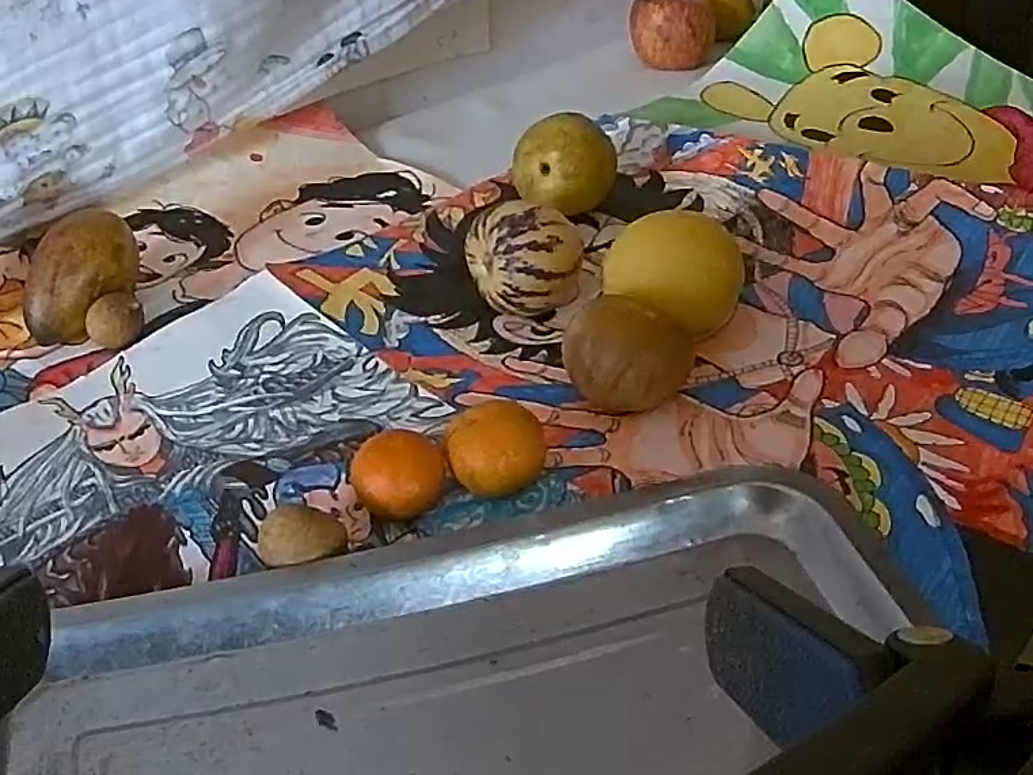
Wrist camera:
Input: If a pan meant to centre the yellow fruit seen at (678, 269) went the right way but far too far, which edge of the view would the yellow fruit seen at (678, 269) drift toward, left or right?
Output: left
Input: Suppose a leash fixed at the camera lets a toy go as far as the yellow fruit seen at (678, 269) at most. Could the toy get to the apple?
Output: no
